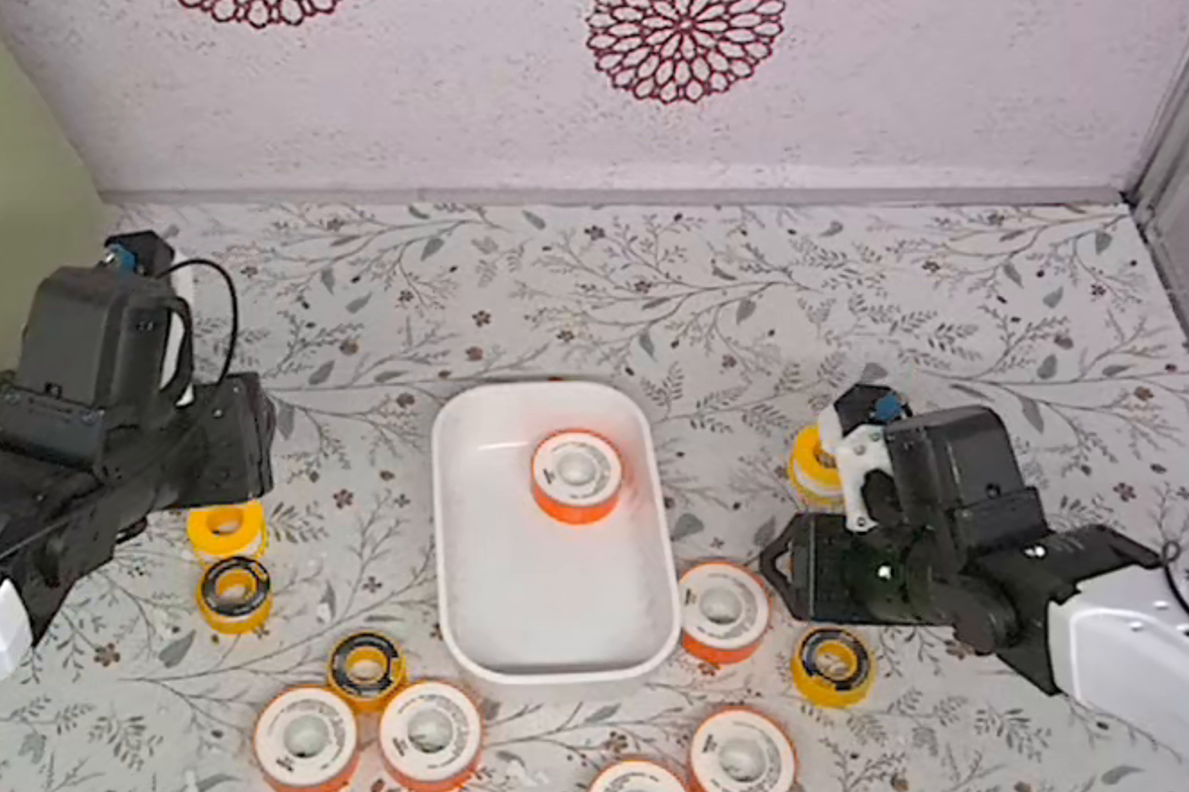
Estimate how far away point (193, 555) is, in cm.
100.1
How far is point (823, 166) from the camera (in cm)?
128.1
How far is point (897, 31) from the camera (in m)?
1.168
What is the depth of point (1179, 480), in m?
1.049
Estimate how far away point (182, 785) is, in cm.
89.2
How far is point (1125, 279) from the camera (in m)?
1.180
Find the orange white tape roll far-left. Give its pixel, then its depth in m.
(575, 475), 1.033 m
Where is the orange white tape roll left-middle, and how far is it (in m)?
(302, 742), 0.904 m
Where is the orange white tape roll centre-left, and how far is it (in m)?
(431, 733), 0.905 m
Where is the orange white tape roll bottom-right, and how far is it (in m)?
(744, 762), 0.898 m
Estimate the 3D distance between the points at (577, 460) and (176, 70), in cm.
49.8
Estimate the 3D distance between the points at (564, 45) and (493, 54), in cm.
6.3
